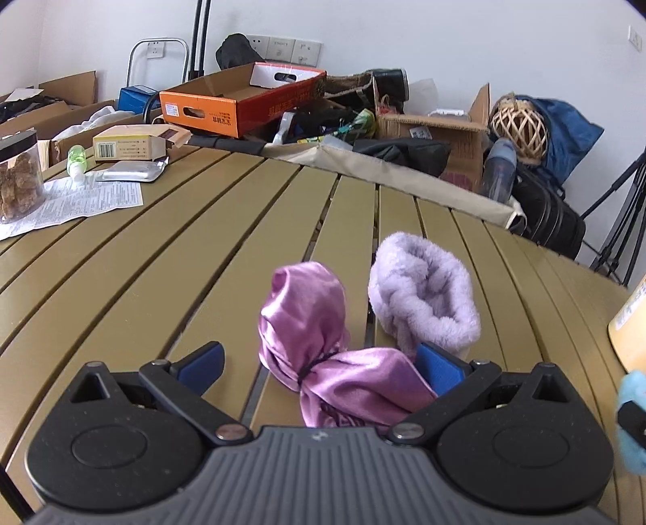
Prompt: how far away is the spot at pixel 352,153 from the spot at pixel 529,328
[meters]
Response: 0.370 metres.

Prompt: Tell me which of the spot at pixel 359,83 and the spot at pixel 123,301 is more distant from the lens.
Response: The spot at pixel 359,83.

Prompt: Straight-line distance, the spot at pixel 230,176 to the spot at pixel 123,301 in meters?
Response: 0.243 metres.

Prompt: Along the optical axis, what's the offset from the spot at pixel 529,328 to the spot at pixel 352,153 in meters?
Response: 0.221 metres.

Prompt: Find the depth of the spot at pixel 230,176. [meters]
Response: 0.374 metres.

